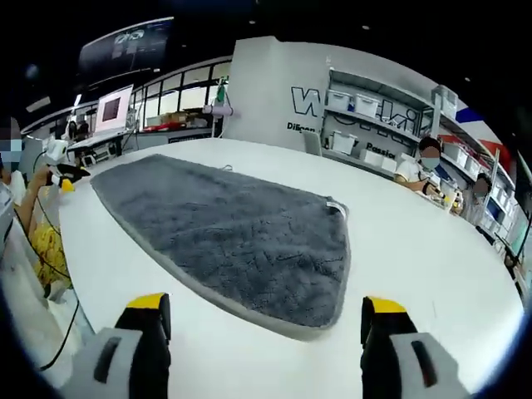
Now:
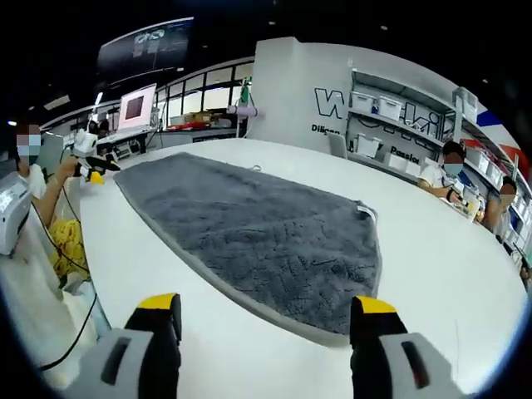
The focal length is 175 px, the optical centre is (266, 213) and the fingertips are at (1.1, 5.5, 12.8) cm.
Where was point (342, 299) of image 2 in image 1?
[308, 292]
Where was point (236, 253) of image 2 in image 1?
[204, 251]
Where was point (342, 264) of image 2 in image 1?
[308, 258]
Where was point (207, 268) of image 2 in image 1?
[177, 267]
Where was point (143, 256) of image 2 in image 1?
[119, 258]
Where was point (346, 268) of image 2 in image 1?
[312, 262]
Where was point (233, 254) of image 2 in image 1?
[201, 253]
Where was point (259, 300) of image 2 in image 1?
[226, 295]
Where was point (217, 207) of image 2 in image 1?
[188, 207]
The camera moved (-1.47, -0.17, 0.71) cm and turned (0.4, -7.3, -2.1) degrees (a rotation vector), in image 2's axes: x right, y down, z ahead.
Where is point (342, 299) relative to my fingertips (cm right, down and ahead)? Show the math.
Match in image 1: (308, 292)
Lens distortion: too large to triangulate
Depth ≈ 14.4 cm
Right of the camera ≈ 7.4 cm
Down from the camera ≈ 8.3 cm
Offset = (right, down, depth) − fingertips = (7.4, 8.3, 14.4) − (1.1, 5.5, 12.8) = (6.3, 2.8, 1.6) cm
Would the fingertips close on that exact spot? no
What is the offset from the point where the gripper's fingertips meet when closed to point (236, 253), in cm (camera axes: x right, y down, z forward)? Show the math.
Match in image 1: (204, 251)
Lens distortion: small
Without the rotation = (204, 251) rotated by (-0.4, 7.3, 2.1) degrees = (227, 249)
Disparity in x = 227 − 236 = -9 px, too small to triangulate
Depth ≈ 18.9 cm
Right of the camera ≈ -3.4 cm
Down from the camera ≈ 4.4 cm
Offset = (right, down, depth) − fingertips = (-3.4, 4.4, 18.9) − (1.1, 5.5, 12.8) = (-4.5, -1.1, 6.1) cm
Would the fingertips close on that exact spot? no
